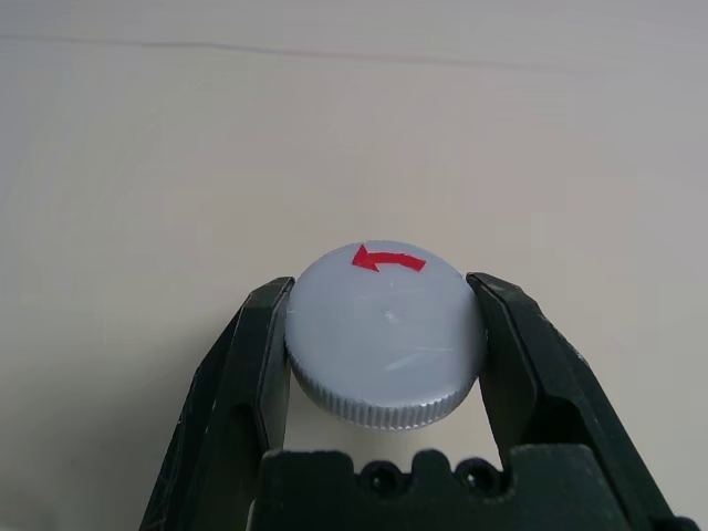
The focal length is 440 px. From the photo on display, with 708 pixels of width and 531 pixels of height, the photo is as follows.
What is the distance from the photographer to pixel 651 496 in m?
0.062

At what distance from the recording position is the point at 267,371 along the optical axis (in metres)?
0.086

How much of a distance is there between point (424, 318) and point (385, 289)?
1.2cm

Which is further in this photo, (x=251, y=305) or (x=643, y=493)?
(x=251, y=305)

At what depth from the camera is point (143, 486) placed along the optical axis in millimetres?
147

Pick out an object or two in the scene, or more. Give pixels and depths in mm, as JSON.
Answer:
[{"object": "grey cap", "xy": [383, 343], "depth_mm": 102}]

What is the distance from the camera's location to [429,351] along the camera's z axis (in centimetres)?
10.2

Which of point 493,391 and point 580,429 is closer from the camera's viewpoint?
point 580,429

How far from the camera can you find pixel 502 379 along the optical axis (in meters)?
0.096

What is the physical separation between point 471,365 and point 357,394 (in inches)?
1.12

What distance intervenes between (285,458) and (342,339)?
0.137ft

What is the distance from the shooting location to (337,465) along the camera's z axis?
2.44 inches

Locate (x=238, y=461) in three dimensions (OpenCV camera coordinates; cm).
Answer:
(-1.9, 3.5, 7.7)

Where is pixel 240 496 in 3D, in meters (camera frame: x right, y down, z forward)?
(-0.019, 0.042, 0.078)

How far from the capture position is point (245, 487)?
0.080 metres

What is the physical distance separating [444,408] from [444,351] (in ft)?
0.042

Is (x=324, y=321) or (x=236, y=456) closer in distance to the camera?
(x=236, y=456)

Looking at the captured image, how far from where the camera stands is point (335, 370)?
0.322ft
